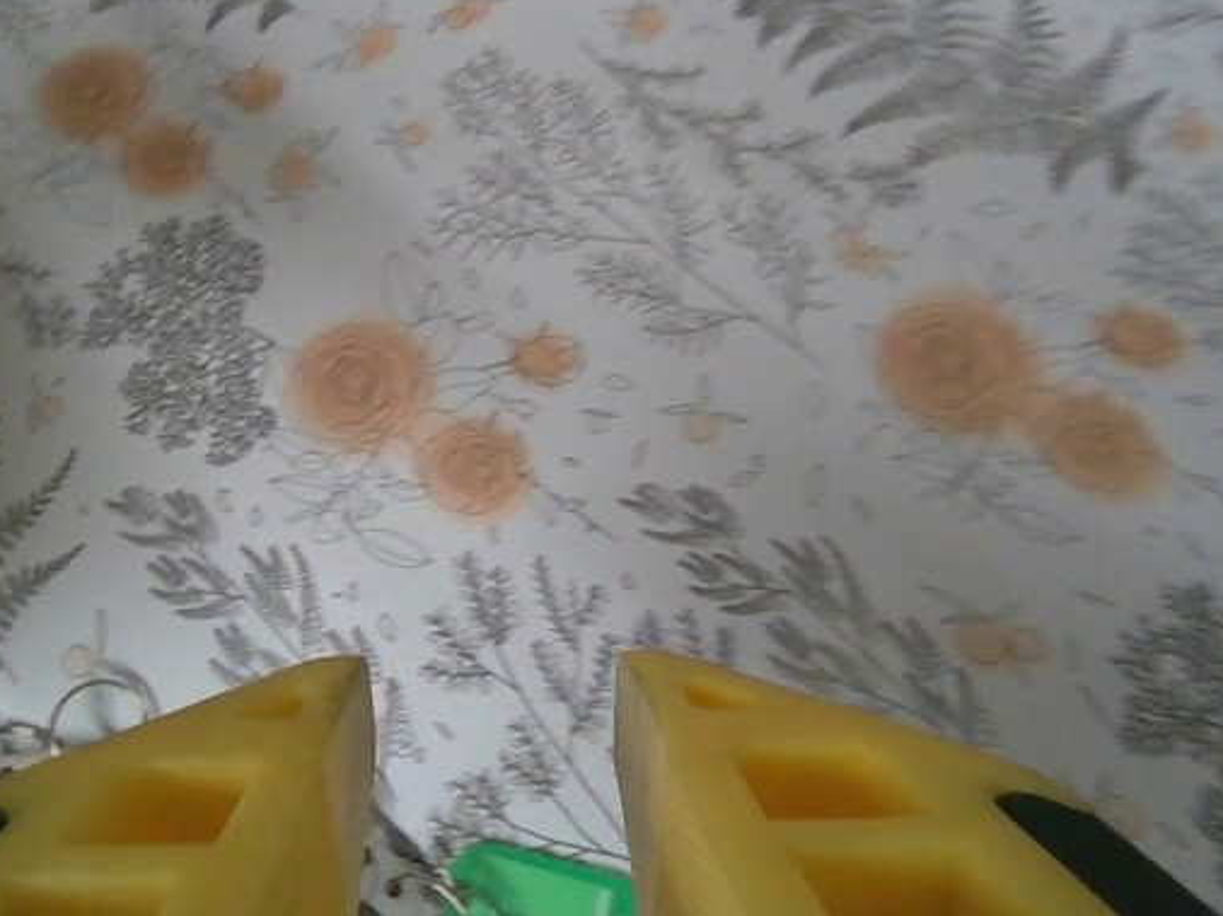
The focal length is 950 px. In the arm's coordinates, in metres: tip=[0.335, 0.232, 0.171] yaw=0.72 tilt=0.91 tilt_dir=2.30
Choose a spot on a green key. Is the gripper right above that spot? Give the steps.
Green key: pixel (506, 880)
Spot straight below the gripper: (503, 767)
Gap right in the picture: about 0.000 m
Gap up in the picture: about -0.025 m
Picture right, in the arm's axes = (cos(yaw), sin(yaw)) = (cos(0.72), sin(0.72)) = (0.752, 0.659)
Picture up, in the arm's axes = (-sin(yaw), cos(yaw)) = (-0.659, 0.752)
Move = gap right * picture right + gap up * picture up = 0.000 * (0.752, 0.659) + (-0.025) * (-0.659, 0.752) = (0.016, -0.019) m
Goal = tip + move = (0.335, 0.232) + (0.016, -0.019) = (0.351, 0.213) m
Length of the move = sqrt(0.016^2 + (-0.019)^2) = 0.025 m
Lined up (within 0.02 m)? 0.025 >= 0.02, so no
